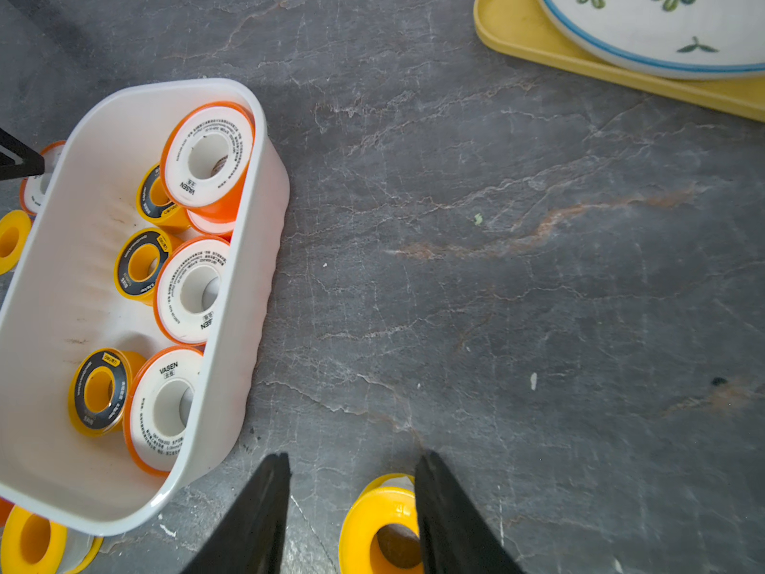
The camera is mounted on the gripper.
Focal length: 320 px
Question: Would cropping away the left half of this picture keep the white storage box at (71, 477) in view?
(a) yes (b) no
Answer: (b) no

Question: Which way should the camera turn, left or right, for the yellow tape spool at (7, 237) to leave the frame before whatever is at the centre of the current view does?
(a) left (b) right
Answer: (b) right

